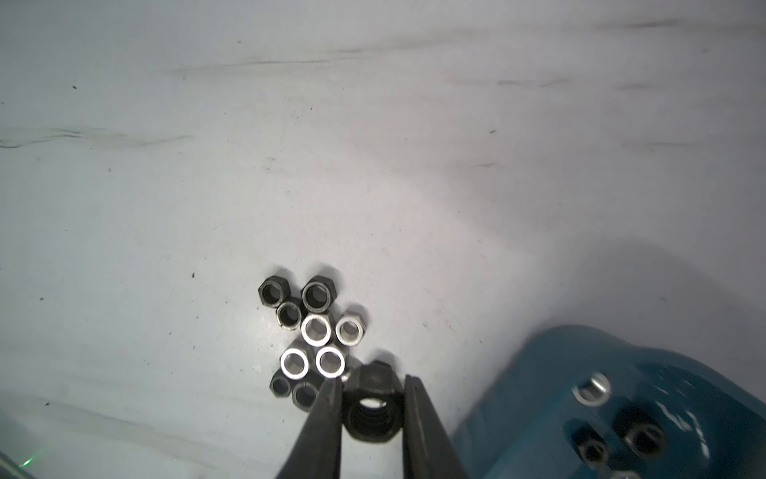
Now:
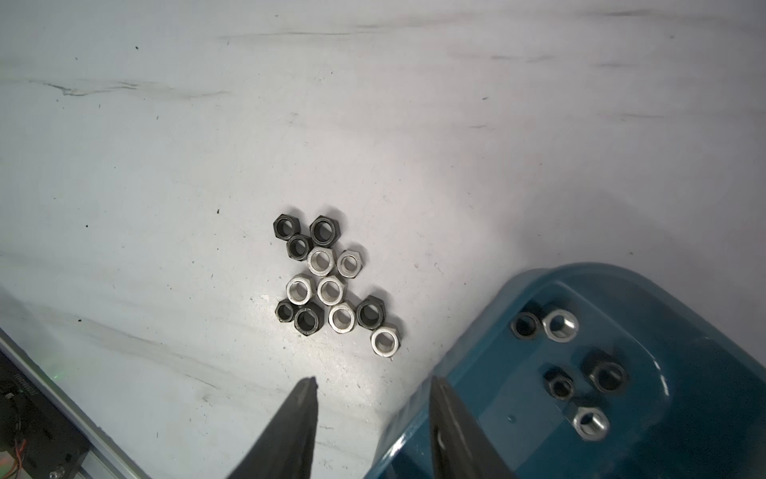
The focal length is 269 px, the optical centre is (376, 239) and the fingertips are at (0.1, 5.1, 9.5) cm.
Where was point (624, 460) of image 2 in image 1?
out of view
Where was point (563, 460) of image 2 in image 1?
out of view
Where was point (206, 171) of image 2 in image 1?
[173, 229]
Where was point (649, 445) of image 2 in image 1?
out of view
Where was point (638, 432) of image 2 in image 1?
out of view
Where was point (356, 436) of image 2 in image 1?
out of view
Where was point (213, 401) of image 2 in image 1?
out of view
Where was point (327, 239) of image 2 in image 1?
[322, 303]
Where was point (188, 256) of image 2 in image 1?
[163, 327]
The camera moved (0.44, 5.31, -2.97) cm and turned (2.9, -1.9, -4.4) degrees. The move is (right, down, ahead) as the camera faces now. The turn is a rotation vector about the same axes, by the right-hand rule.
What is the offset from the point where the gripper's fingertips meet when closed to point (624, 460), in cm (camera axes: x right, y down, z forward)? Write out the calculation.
Match in image 1: out of view, so can't triangulate
Depth by eye ≈ 20.3 cm
Right of the camera ≈ 18.8 cm
Down from the camera ≈ 15.6 cm
Offset = (right, down, depth) − fingertips = (18.8, 15.6, 20.3) − (0.1, 5.1, 9.5) = (18.7, 10.5, 10.8) cm
Between the fingers? no
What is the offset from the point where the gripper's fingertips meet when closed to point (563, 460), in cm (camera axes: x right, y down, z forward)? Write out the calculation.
Match in image 1: out of view, so can't triangulate
Depth by eye ≈ 21.1 cm
Right of the camera ≈ 14.7 cm
Down from the camera ≈ 16.2 cm
Offset = (right, down, depth) − fingertips = (14.7, 16.2, 21.1) − (0.1, 5.1, 9.5) = (14.6, 11.1, 11.6) cm
Between the fingers? no
